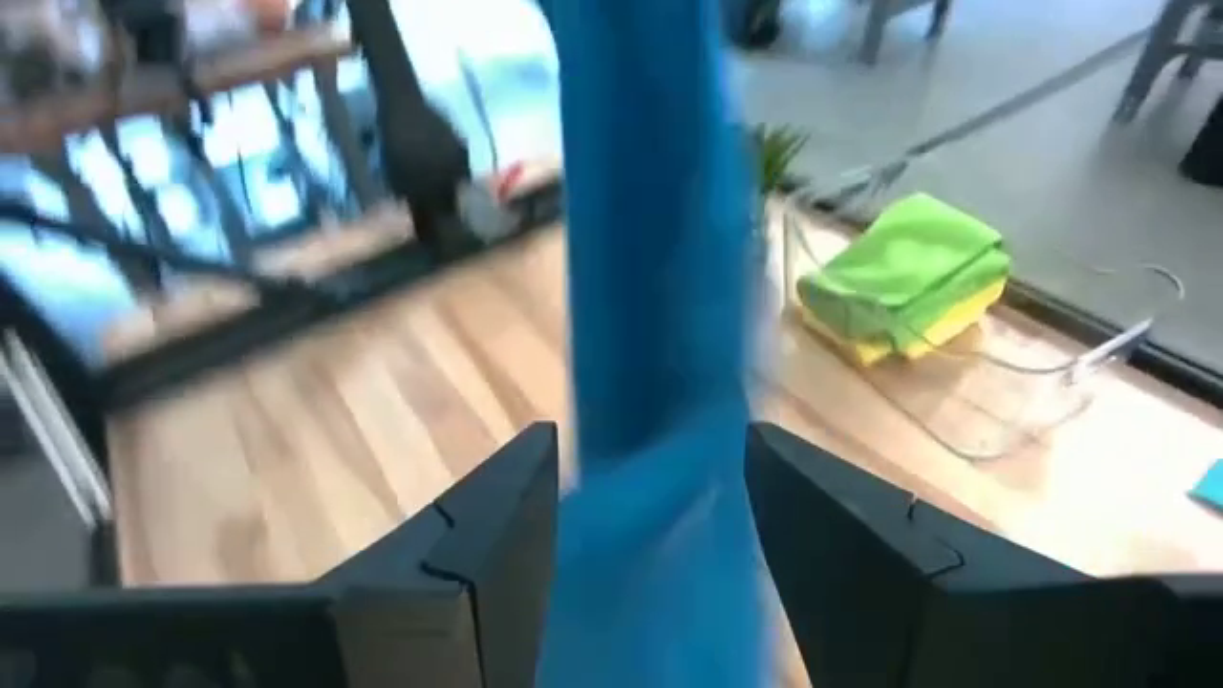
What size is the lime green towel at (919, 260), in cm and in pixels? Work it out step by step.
True span: about 15.3 cm
Edge pixels: (828, 326), (977, 220)
Span in the image = sqrt((977 - 828)^2 + (326 - 220)^2) = 183 px
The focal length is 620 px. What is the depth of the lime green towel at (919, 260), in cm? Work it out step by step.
Depth = focal length * true span / span in the image = 620 * 15.3 / 183 = 51.8 cm
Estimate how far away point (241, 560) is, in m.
0.45
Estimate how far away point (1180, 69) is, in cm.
272.3
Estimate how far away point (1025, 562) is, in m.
0.06
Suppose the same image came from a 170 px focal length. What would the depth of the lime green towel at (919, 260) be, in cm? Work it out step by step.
Depth = focal length * true span / span in the image = 170 * 15.3 / 183 = 14.2 cm
